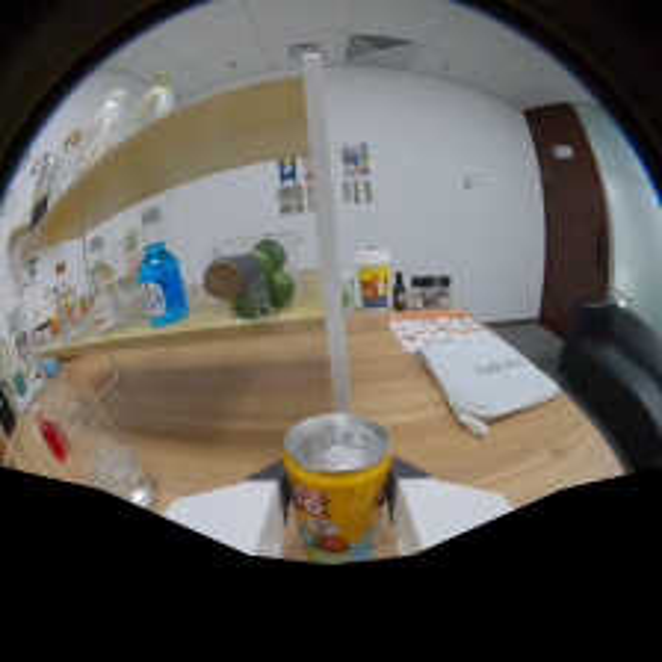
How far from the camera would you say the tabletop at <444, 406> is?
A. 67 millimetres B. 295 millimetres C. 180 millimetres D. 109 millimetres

B. 295 millimetres

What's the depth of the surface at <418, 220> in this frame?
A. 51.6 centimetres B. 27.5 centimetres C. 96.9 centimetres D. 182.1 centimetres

D. 182.1 centimetres

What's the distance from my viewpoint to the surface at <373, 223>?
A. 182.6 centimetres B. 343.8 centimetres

A. 182.6 centimetres

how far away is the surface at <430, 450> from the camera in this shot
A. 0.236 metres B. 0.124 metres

A. 0.236 metres

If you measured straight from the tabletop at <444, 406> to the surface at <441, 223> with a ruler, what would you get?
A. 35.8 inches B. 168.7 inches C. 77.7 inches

C. 77.7 inches

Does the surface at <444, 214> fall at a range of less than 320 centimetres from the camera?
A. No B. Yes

B. Yes

